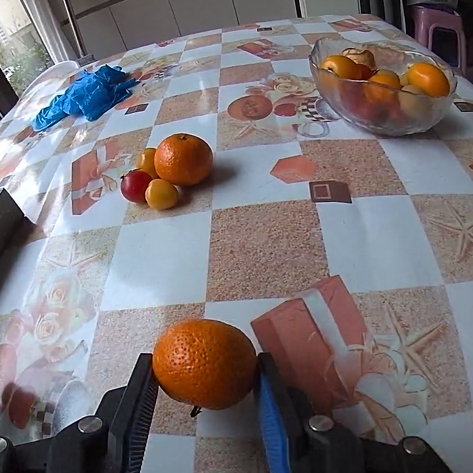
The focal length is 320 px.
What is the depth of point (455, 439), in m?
0.095
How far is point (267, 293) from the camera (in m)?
0.157
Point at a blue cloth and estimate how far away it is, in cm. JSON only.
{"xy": [90, 94], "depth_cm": 33.6}
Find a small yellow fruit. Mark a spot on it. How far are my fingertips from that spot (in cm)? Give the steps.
Where the fingertips would meet: at (206, 370), depth ≈ 12.9 cm
Small yellow fruit: at (160, 194), depth ≈ 19.9 cm
Ahead = object depth - fingertip depth = 19.9 - 12.9 = 7.0 cm
Right of the fingertips ≈ -2.9 cm
Down from the fingertips ≈ -9.2 cm
Total distance = sqrt(ahead^2 + right^2 + down^2) = sqrt(7.0^2 + (-2.9)^2 + (-9.2)^2) = 11.9 cm
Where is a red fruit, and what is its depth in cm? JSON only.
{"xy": [134, 182], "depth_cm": 20.9}
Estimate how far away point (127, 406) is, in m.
0.087
